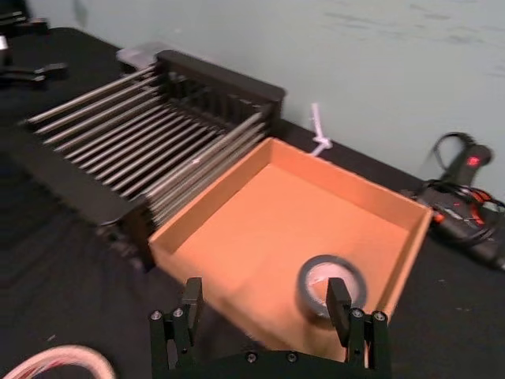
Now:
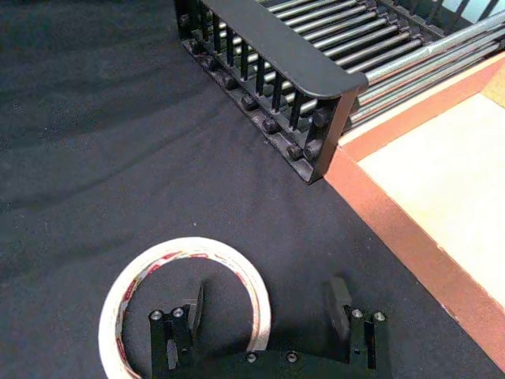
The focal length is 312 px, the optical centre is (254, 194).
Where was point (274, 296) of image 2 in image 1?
[123, 373]
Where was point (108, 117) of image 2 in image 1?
out of view
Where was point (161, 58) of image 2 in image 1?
[12, 199]
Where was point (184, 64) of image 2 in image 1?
[34, 199]
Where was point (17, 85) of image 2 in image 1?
out of view
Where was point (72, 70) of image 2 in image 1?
out of view
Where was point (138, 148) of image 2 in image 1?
out of view
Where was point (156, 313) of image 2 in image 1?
out of view
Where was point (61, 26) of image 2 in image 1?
out of view
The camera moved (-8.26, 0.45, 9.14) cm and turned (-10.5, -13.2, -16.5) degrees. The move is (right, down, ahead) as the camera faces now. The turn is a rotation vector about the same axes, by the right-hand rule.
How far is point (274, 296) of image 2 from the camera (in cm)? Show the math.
In image 1: (123, 373)
Lens distortion: small
Corrected for the turn = (123, 373) rotated by (10.5, 13.2, 16.5) degrees = (176, 266)
Parallax in x = 176 - 274 = -98 px
Pixels from centre = 176 - 254 = -78 px
Depth = (focal length * move right - pixels from centre * move ahead) / parallax = (312 * (-8.26) - (-78) * 9.14) / (-98) = (-2577.12 - (-712.92)) / (-98) = -1864.2 / (-98) = 19.0 cm
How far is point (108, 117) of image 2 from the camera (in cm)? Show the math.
In image 1: out of view, so can't triangulate
Depth by eye ~ 26.4 cm
